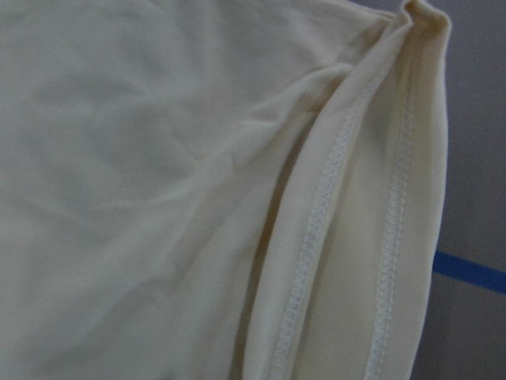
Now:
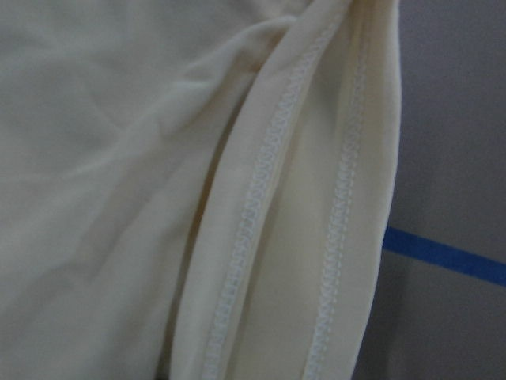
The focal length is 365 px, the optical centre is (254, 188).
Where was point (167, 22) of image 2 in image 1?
[236, 70]
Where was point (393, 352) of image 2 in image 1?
[441, 367]
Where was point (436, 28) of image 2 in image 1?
[473, 70]
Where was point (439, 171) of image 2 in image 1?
[480, 199]
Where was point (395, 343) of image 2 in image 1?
[444, 359]
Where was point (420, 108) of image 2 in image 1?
[460, 142]
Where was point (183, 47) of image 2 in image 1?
[250, 90]
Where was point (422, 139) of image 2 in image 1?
[463, 170]
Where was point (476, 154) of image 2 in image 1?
out of view
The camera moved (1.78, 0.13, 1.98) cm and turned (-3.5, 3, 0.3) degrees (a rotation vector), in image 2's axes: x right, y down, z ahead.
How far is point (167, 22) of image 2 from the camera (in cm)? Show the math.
Match in image 1: (236, 70)
Lens distortion: small
Without the rotation = (236, 70) rotated by (3.5, -3, -0.3) degrees = (215, 44)
Parallax in x = 215 - 167 = 48 px
Pixels from centre = 215 - 254 = -39 px
Depth = (focal length * move right - pixels from centre * move ahead) / parallax = (365 * 1.78 - (-39) * 1.98) / 48 = (649.7 - (-77.22)) / 48 = 726.92 / 48 = 15.1 cm
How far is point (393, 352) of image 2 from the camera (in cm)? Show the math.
Match in image 1: (441, 367)
Lens distortion: small
Without the rotation = (441, 367) rotated by (3.5, -3, -0.3) degrees = (414, 335)
Parallax in x = 414 - 393 = 21 px
Pixels from centre = 414 - 254 = 160 px
Depth = (focal length * move right - pixels from centre * move ahead) / parallax = (365 * 1.78 - 160 * 1.98) / 21 = (649.7 - 316.8) / 21 = 332.9 / 21 = 15.9 cm
